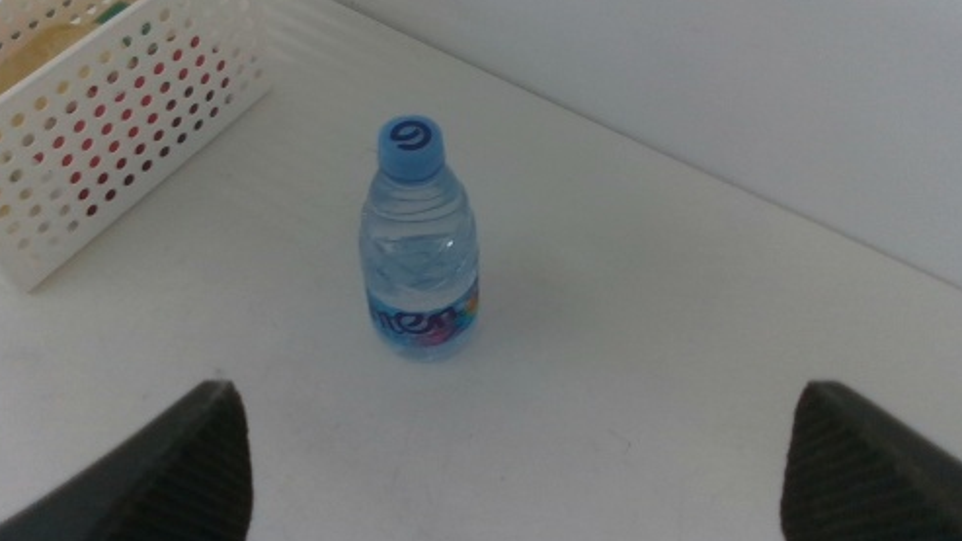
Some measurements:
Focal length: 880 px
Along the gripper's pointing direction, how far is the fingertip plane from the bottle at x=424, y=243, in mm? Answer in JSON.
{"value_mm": 314}
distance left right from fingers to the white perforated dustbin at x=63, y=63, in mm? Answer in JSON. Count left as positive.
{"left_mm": 228}
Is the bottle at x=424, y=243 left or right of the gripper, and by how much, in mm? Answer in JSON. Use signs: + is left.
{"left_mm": 31}
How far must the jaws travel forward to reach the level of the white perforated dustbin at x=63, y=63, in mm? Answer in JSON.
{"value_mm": 376}
